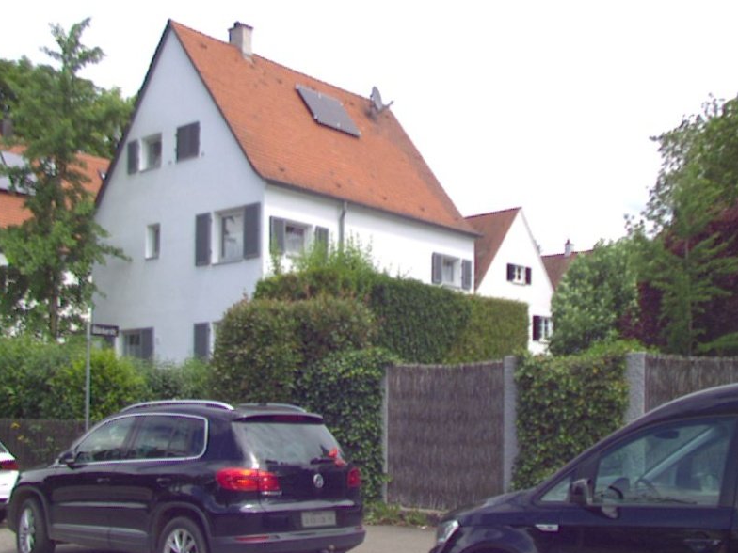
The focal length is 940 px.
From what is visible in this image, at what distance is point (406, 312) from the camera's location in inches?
583

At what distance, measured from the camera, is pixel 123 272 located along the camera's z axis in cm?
2710

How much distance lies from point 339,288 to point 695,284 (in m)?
13.6

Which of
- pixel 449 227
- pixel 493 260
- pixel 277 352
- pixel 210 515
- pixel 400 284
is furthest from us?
pixel 493 260

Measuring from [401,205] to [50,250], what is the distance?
10.2m

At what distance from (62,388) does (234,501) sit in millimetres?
11198

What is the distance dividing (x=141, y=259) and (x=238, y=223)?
9.55 feet

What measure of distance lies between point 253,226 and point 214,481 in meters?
16.3

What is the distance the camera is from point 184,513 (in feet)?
26.9

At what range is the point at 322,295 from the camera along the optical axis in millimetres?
13808

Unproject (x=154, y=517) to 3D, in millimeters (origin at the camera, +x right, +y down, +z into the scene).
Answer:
(-1857, 2028, 7951)

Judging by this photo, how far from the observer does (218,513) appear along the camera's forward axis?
7.61 metres

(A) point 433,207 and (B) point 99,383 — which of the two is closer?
(B) point 99,383

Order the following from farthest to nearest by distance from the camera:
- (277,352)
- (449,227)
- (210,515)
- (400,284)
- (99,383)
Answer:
(449,227) → (99,383) → (400,284) → (277,352) → (210,515)

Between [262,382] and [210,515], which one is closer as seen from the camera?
[210,515]

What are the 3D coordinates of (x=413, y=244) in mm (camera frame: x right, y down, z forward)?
(1311, -893, 28140)

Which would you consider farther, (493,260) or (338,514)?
(493,260)

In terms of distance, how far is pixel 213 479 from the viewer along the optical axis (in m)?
7.63

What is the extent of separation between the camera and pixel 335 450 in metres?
8.26

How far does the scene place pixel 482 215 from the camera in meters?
51.9

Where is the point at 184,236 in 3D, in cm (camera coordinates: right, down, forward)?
(-497, -103, 2549)

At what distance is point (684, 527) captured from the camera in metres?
5.16

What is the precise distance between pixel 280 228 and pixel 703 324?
37.1 feet
